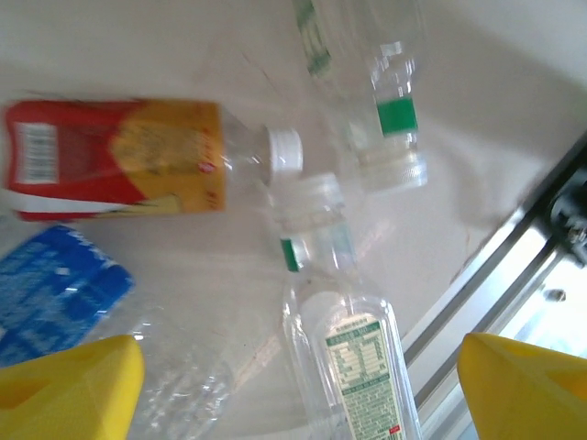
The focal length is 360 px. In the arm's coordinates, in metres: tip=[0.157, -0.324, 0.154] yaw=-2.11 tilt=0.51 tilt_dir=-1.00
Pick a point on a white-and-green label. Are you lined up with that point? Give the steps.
White-and-green label: pixel (354, 363)
Where the gripper would land: (246, 277)
Error right in the picture ~ 0.049 m
Error up in the picture ~ -0.038 m
Picture right, in the arm's axes = (cos(yaw), sin(yaw)) = (cos(-2.11), sin(-2.11)) = (-0.513, -0.858)
Picture up, in the arm's axes = (-sin(yaw), cos(yaw)) = (0.858, -0.513)
Move = error right * picture right + error up * picture up = 0.049 * (-0.513, -0.858) + (-0.038) * (0.858, -0.513) = (-0.058, -0.023) m
Target = tip + move = (0.157, -0.324) + (-0.058, -0.023) = (0.099, -0.347) m
Distance to move = sqrt((-0.058)**2 + (-0.023)**2) = 0.062 m
Lined up (within 0.02 m)? 0.062 >= 0.02, so no
